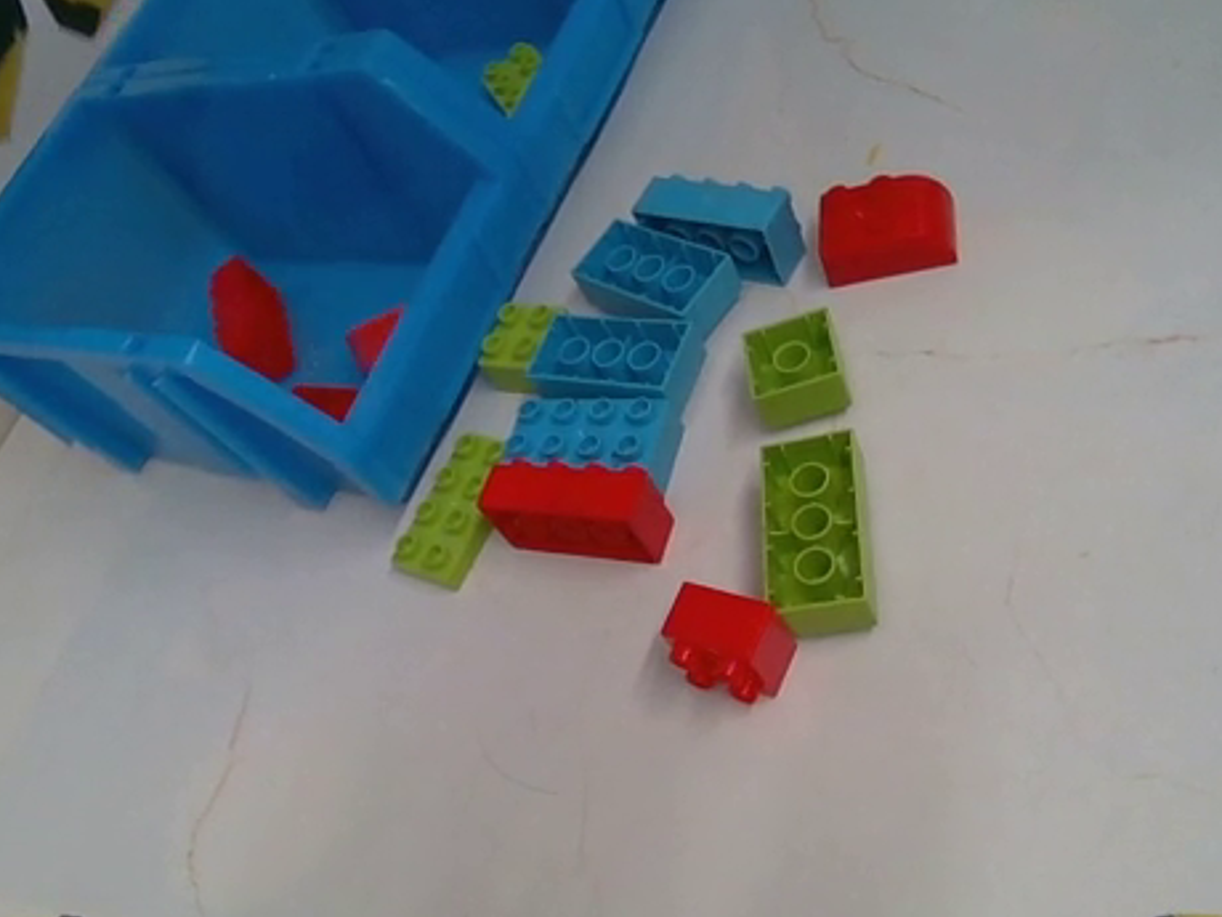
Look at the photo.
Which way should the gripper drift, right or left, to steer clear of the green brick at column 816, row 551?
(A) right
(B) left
B
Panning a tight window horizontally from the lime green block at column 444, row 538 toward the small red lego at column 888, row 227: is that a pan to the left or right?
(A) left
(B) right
B
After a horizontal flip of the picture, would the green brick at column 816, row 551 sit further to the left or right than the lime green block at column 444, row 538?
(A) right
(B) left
B
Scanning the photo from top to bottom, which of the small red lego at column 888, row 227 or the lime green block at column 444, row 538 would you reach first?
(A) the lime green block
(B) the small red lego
B
